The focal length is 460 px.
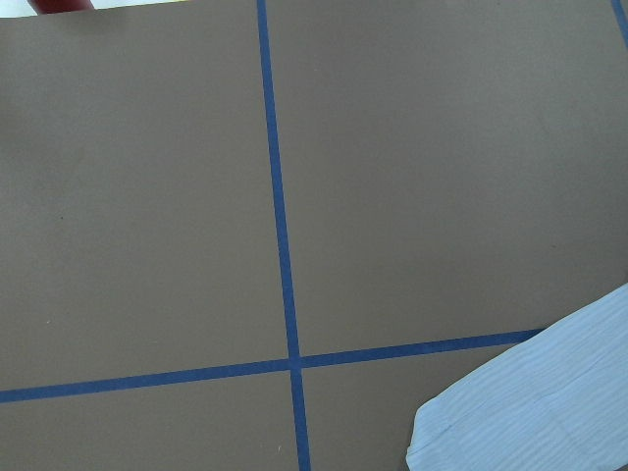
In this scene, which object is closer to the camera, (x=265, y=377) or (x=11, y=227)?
(x=265, y=377)

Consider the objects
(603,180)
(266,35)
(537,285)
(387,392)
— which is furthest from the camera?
(266,35)

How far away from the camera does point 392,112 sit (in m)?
0.475

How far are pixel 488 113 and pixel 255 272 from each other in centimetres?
29.0

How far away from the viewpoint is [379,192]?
45.1 cm

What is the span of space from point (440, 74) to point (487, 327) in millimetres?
267

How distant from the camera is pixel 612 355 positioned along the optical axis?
0.408 meters

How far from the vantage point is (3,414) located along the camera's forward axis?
394 mm

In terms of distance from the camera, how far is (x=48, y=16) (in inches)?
19.80

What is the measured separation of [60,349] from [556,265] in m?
0.465

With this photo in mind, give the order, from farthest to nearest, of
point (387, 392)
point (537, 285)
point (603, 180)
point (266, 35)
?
point (266, 35), point (603, 180), point (537, 285), point (387, 392)

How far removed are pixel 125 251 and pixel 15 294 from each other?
0.348 ft

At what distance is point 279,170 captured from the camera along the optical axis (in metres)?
0.456

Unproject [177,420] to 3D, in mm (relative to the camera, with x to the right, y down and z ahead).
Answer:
(-119, 158, 394)

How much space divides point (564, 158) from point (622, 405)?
237mm

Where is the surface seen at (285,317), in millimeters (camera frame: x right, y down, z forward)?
(-27, 73, 418)

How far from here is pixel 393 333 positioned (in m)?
0.416

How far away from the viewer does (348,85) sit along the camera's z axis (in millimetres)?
482

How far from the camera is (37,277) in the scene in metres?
0.426

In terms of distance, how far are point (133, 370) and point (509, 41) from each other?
1.672ft

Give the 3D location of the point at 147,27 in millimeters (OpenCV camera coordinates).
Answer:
(-183, -230, 499)

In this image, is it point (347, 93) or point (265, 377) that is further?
point (347, 93)

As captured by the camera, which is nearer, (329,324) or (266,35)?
(329,324)
